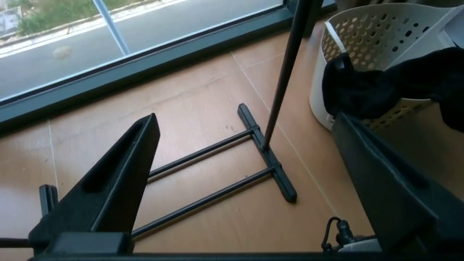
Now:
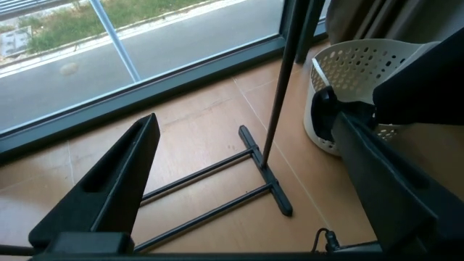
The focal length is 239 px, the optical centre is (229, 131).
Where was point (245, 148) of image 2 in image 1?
[245, 129]
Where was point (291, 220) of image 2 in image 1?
[295, 207]
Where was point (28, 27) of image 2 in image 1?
[18, 7]
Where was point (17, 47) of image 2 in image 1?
[7, 29]
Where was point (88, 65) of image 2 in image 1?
[82, 49]
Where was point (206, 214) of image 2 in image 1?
[202, 200]
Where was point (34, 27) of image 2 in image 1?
[24, 7]
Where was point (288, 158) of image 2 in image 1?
[291, 142]
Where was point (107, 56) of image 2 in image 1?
[101, 39]
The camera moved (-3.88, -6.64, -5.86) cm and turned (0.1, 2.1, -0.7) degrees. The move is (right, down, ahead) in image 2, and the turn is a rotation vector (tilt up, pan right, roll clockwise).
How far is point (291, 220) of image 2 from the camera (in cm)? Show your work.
Same point in image 1: (295, 207)
Lens distortion: small
With the camera's turn undone = (295, 207) rotated by (-0.1, -2.1, 0.7) degrees = (285, 207)
Parallax in y = 207 − 220 = -13 px
Pixels from centre = 207 − 131 = 76 px
Depth = (focal length × move down − pixels from centre × move ahead) / parallax = (239 × (-6.64) − 76 × (-5.86)) / (-13) = (-1586.96 − (-445.36)) / (-13) = -1141.6 / (-13) = 87.8 cm
